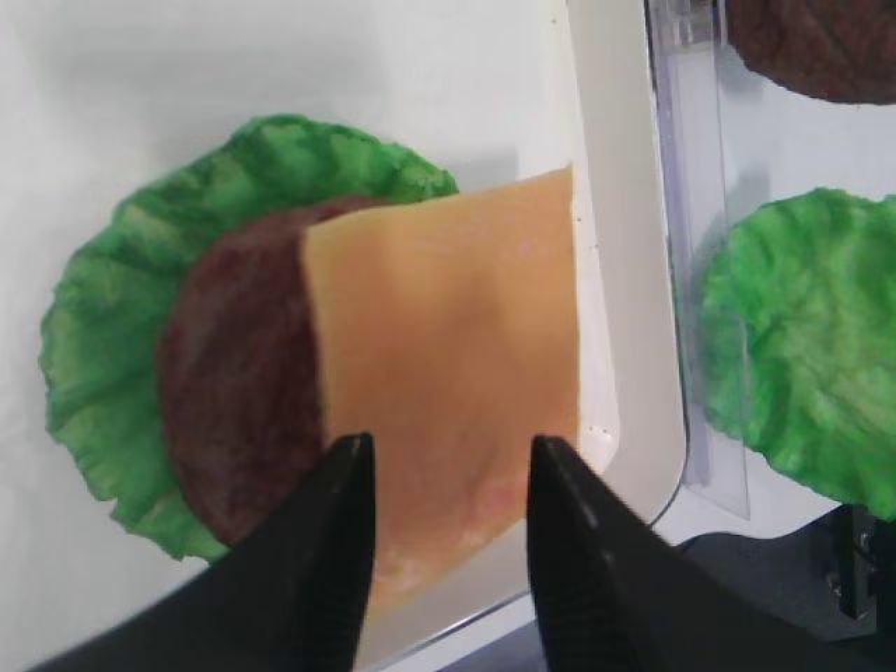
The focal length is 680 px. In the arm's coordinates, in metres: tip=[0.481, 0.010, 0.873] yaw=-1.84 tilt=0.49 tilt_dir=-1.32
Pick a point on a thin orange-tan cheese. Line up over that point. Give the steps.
Thin orange-tan cheese: at (443, 297)
Spot straight below the gripper: (398, 420)
Gap right in the image: about 0.011 m
Gap up in the image: about 0.026 m
Image right, in the arm's axes = (cos(yaw), sin(yaw)) = (cos(-1.84), sin(-1.84)) = (-0.266, -0.964)
Image up, in the arm's axes = (-sin(yaw), cos(yaw)) = (0.964, -0.266)
Move = gap right * image right + gap up * image up = 0.011 * (-0.266, -0.964) + 0.026 * (0.964, -0.266) = (0.022, -0.018) m
New position = tip + move = (0.481, 0.010) + (0.022, -0.018) = (0.503, -0.008) m
Distance to move = sqrt(0.022^2 + (-0.018)^2) = 0.028 m
Lined up before moving (within 0.02 m)? 0.028 >= 0.02, so no
